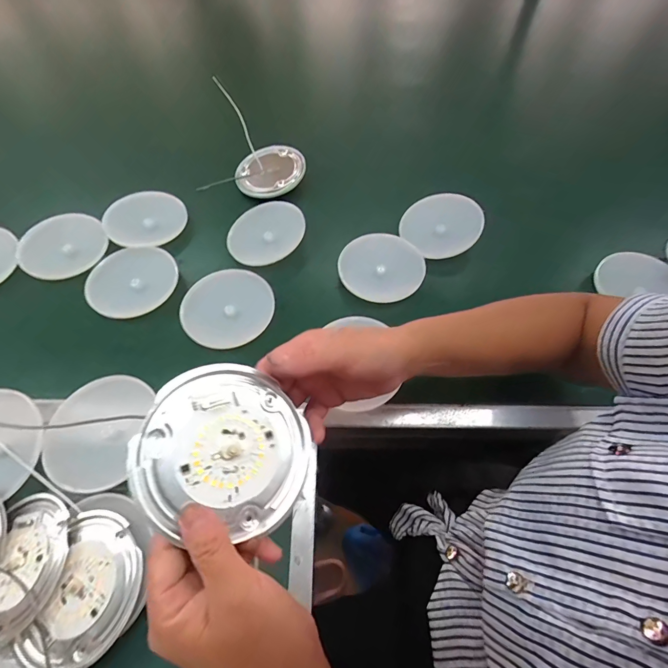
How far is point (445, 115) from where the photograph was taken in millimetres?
876

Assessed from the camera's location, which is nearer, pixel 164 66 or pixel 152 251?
pixel 152 251

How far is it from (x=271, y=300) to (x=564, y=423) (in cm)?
35.6

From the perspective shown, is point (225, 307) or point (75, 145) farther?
point (75, 145)

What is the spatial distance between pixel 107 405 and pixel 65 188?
158.9 centimetres

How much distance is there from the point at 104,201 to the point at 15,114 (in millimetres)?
376

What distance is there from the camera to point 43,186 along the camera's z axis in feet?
4.828

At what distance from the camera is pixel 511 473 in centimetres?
34.3

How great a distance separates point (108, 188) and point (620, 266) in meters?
1.745

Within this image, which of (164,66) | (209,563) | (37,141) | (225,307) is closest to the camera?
(209,563)

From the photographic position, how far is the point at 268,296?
452 mm

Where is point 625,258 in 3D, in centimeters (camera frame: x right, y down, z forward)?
(38.0, -9.9, 46.8)

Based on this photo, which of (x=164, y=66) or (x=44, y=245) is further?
(x=164, y=66)

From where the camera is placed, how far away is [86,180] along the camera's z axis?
1.490 m

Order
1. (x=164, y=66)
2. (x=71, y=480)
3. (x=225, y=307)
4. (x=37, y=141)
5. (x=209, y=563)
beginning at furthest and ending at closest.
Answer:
(x=164, y=66), (x=37, y=141), (x=225, y=307), (x=71, y=480), (x=209, y=563)

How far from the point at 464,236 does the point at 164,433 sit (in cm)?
43.8

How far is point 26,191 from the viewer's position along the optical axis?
57.51 inches

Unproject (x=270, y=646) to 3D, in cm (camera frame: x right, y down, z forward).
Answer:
(-3.1, 15.2, 17.4)

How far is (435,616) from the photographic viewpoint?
0.303m

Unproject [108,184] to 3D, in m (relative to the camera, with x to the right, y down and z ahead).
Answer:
(-0.934, -0.618, 1.485)

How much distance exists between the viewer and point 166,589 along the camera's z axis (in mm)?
181

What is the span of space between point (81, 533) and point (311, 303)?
327mm

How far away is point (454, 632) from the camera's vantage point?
0.293 meters
